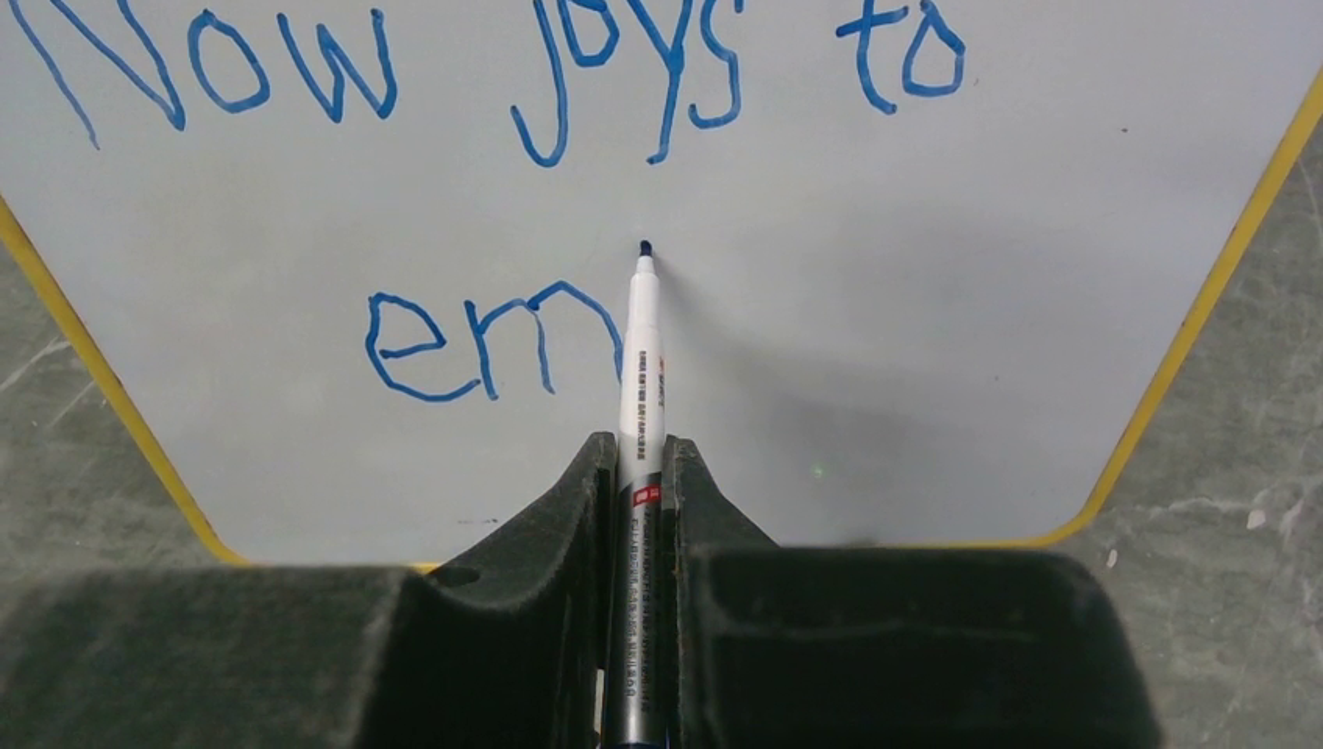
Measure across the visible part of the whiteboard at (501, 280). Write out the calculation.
Real span ≈ 33.7 cm
Endpoints: (55, 280), (1203, 280)
Apparent span = 1203 - 55 = 1148 px
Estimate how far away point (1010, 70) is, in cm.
16.5
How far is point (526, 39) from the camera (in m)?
0.156
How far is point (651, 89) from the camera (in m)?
0.165
